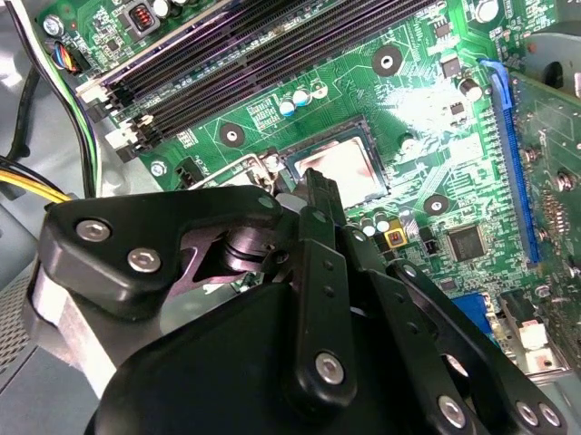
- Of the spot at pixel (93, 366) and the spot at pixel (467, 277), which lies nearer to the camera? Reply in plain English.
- Of the spot at pixel (93, 366) and the spot at pixel (467, 277), the one in front from the camera's view is the spot at pixel (93, 366).
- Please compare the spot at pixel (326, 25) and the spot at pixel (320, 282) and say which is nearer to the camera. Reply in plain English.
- In this photo, of the spot at pixel (326, 25) and the spot at pixel (320, 282), the one closer to the camera is the spot at pixel (320, 282).
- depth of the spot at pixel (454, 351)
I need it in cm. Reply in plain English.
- The spot at pixel (454, 351) is at a depth of 10.2 cm.
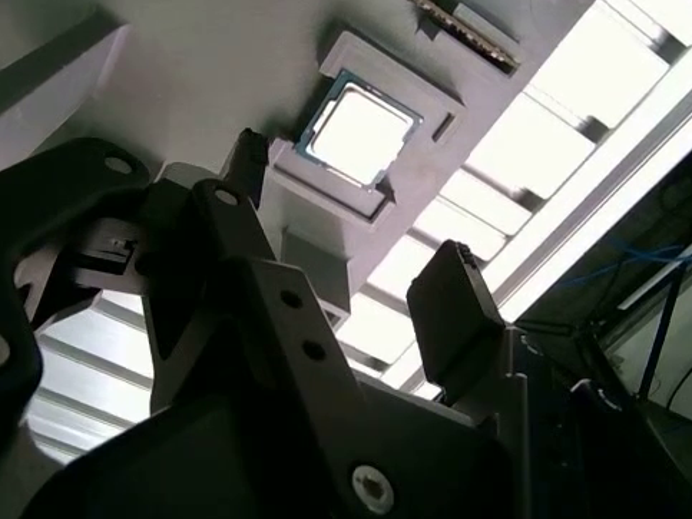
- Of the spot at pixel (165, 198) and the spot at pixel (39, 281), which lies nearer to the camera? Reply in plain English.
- Of the spot at pixel (165, 198) and the spot at pixel (39, 281), the one in front from the camera's view is the spot at pixel (39, 281).
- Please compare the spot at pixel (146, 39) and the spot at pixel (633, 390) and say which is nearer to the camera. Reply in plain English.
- In this photo, of the spot at pixel (146, 39) and the spot at pixel (633, 390), the one closer to the camera is the spot at pixel (146, 39).
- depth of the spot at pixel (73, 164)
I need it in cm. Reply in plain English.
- The spot at pixel (73, 164) is at a depth of 9.7 cm.
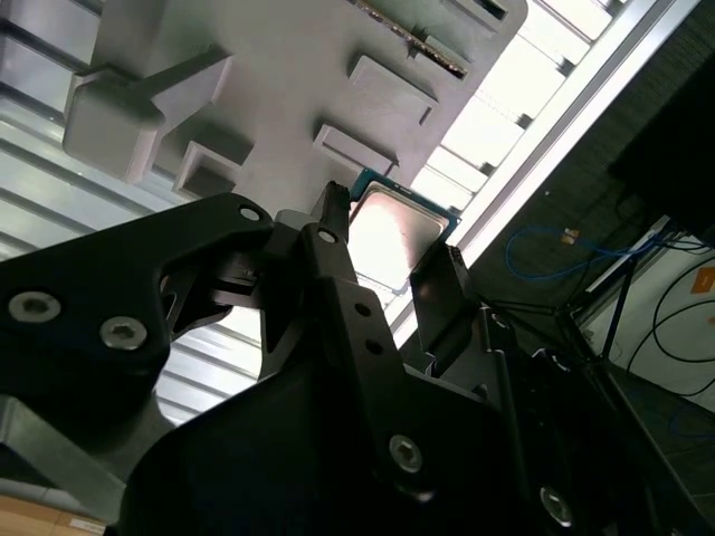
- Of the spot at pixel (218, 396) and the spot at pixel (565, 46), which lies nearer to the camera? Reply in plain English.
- Of the spot at pixel (218, 396) and the spot at pixel (565, 46), the one in front from the camera's view is the spot at pixel (565, 46).
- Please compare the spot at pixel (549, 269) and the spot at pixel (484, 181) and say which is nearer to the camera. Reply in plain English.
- In this photo, of the spot at pixel (549, 269) and the spot at pixel (484, 181), the one closer to the camera is the spot at pixel (484, 181).
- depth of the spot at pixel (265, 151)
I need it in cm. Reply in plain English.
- The spot at pixel (265, 151) is at a depth of 30.4 cm.
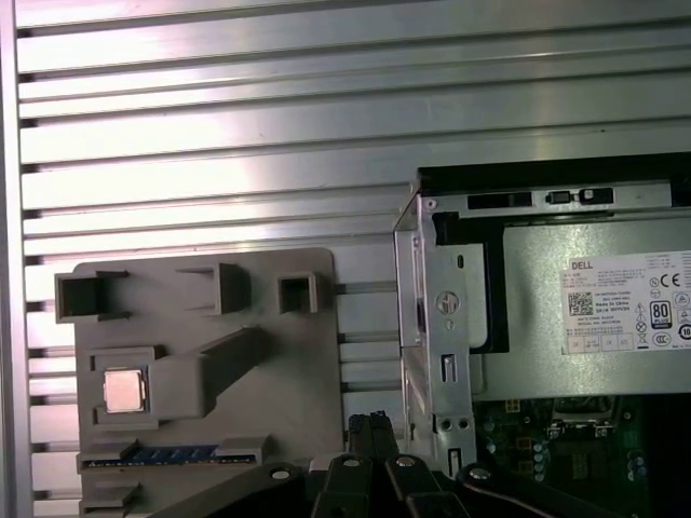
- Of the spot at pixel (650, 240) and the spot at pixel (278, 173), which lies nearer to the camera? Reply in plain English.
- Of the spot at pixel (650, 240) and the spot at pixel (278, 173), the one in front from the camera's view is the spot at pixel (650, 240).
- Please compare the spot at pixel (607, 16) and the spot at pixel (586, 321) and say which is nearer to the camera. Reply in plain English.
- In this photo, of the spot at pixel (607, 16) and the spot at pixel (586, 321), the one closer to the camera is the spot at pixel (586, 321).
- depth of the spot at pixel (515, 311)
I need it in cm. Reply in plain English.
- The spot at pixel (515, 311) is at a depth of 18.6 cm.
